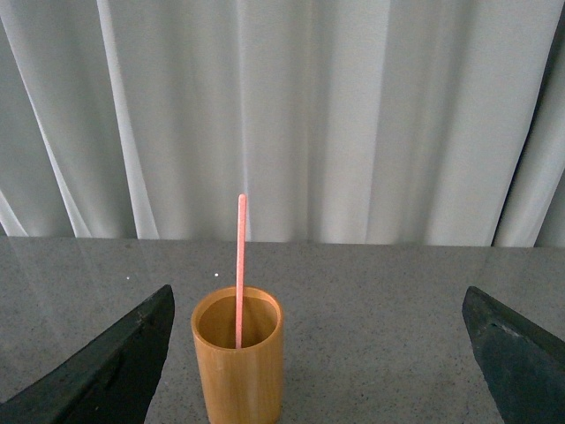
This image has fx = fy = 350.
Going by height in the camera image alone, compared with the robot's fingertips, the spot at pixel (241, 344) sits lower.
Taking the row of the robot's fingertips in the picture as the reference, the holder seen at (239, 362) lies below it.
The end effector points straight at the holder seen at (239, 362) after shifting 0.044 metres to the left and 0.177 metres down.
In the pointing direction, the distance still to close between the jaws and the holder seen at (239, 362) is 0.112 metres.
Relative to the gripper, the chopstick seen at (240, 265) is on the left.
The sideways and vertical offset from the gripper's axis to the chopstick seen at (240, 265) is 0.049 metres to the left and 0.139 metres down.
